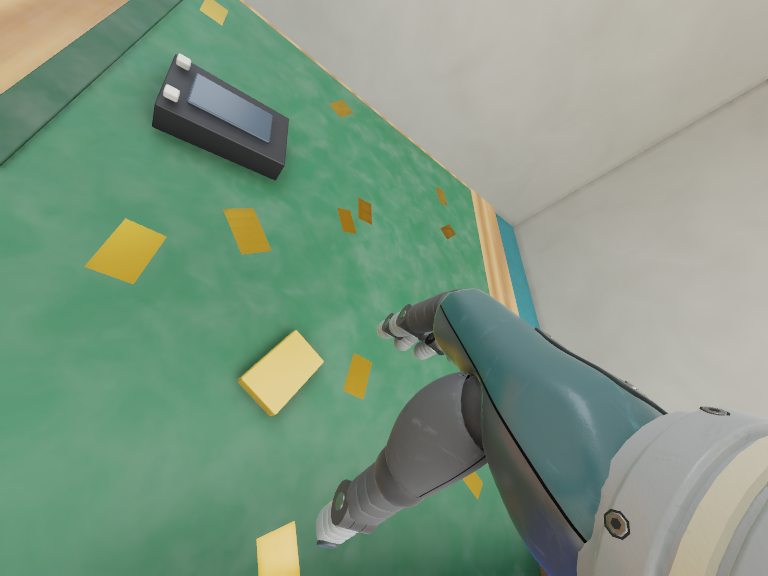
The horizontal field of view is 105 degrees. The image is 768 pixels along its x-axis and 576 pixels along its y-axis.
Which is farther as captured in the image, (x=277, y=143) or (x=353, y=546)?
(x=277, y=143)

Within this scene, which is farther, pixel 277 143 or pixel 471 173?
pixel 471 173

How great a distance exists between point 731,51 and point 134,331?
3.222 meters

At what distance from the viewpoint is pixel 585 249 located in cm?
251.3

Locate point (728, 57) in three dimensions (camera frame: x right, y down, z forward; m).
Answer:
(2.170, -1.452, 1.867)

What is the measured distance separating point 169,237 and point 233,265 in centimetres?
5.8

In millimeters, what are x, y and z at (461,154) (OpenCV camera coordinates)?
(651, -1121, 2489)

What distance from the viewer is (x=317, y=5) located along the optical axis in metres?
1.711

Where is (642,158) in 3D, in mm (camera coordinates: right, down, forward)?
(2099, -1051, 2406)

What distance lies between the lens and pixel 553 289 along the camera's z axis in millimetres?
2611

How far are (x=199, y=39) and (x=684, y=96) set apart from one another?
3.043m

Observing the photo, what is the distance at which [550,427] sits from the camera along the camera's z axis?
0.067 metres

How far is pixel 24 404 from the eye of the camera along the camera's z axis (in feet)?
0.603

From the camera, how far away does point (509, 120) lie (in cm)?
223.8

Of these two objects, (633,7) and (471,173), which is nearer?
(633,7)

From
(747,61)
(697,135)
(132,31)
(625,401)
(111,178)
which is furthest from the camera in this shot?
(697,135)

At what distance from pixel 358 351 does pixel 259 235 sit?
0.579 ft

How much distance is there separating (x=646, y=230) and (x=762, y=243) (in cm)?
56.9

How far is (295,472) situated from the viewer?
0.864 feet

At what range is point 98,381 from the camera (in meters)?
0.208

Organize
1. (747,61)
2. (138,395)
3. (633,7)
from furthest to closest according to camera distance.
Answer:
1. (747,61)
2. (633,7)
3. (138,395)

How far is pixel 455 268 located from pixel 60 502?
21.73 inches

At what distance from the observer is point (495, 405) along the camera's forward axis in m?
0.080
